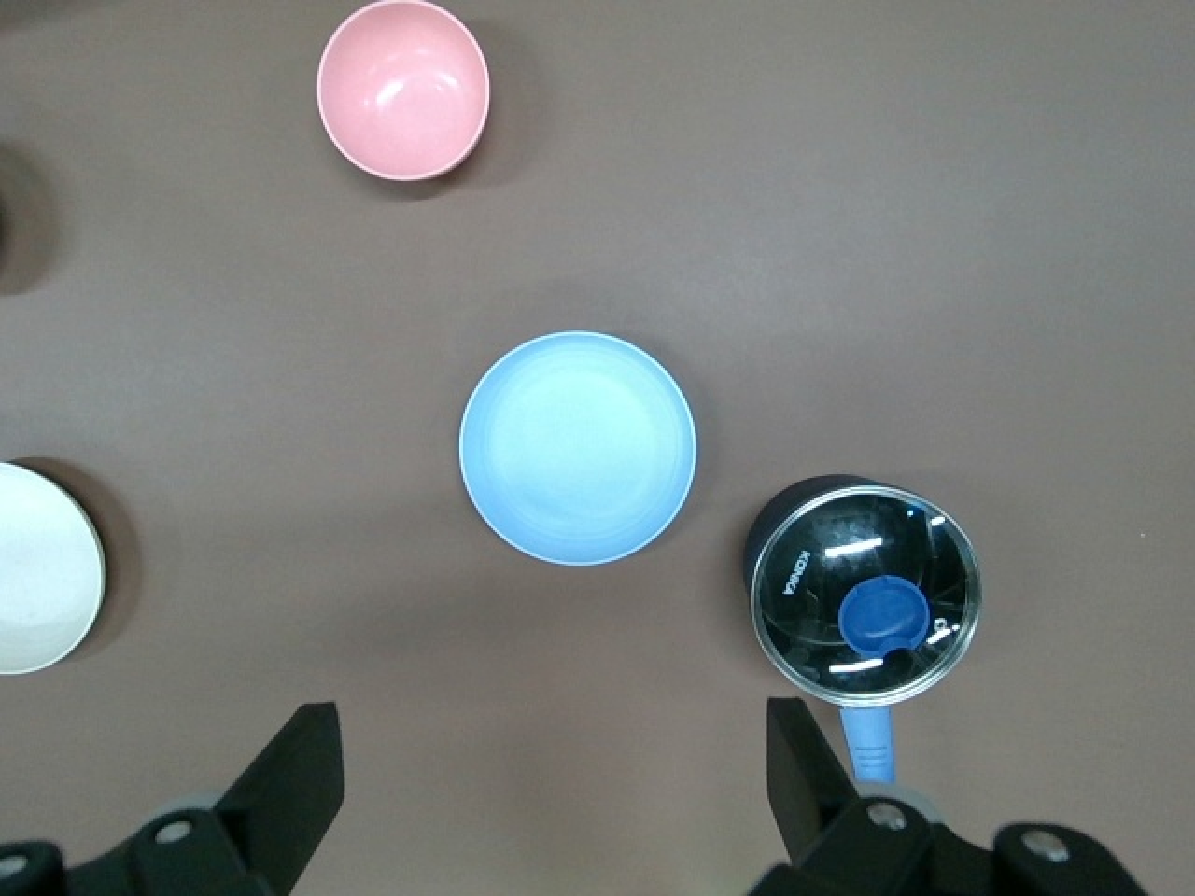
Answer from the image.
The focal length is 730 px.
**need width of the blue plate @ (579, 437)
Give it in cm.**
20.0 centimeters wide.

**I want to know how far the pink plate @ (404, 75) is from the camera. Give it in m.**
I'd estimate 0.601 meters.

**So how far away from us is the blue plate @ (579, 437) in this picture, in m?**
About 0.633 meters from the camera.

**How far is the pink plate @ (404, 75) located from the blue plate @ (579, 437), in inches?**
I get 13.3 inches.

